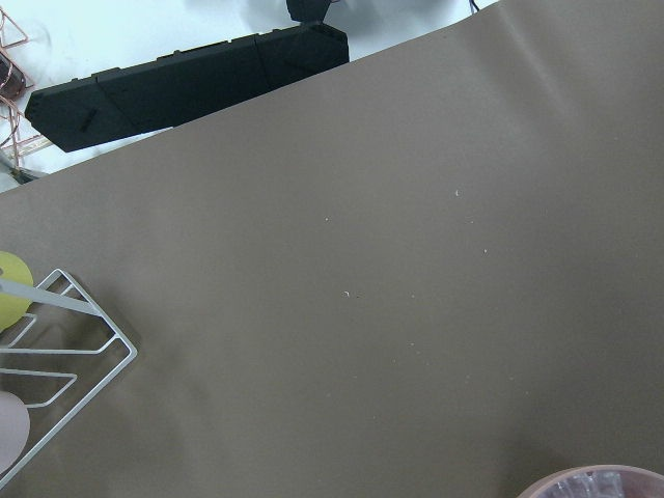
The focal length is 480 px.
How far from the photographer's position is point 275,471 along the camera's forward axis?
47.0 cm

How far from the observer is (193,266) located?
1.735ft

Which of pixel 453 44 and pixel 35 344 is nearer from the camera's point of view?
pixel 35 344

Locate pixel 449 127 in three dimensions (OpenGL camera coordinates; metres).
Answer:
(0.135, 0.143, -0.555)

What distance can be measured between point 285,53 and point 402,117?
15.6 centimetres

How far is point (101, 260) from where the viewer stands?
0.536 metres

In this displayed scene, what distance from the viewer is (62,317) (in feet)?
1.710

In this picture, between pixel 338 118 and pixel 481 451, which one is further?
pixel 338 118

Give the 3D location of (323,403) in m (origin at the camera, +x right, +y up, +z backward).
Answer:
(-0.009, -0.152, -0.485)

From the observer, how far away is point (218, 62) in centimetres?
55.6

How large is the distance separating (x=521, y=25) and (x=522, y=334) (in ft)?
1.217

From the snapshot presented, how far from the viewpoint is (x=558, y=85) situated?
1.839 feet

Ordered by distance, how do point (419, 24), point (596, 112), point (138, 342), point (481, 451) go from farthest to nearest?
point (419, 24) → point (596, 112) → point (138, 342) → point (481, 451)

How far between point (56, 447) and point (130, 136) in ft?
1.268

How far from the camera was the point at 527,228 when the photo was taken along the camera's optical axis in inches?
20.45

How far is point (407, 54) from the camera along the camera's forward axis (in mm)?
582

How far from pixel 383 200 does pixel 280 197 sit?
0.115 m

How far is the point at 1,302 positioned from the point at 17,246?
159 millimetres

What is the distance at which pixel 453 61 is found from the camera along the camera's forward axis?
1.889 feet

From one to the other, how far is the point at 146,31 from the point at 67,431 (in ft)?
1.878

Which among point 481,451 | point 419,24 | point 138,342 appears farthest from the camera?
point 419,24

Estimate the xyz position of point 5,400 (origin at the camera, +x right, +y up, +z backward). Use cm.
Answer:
(-27.7, -12.7, -40.7)

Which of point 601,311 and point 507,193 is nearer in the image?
point 601,311
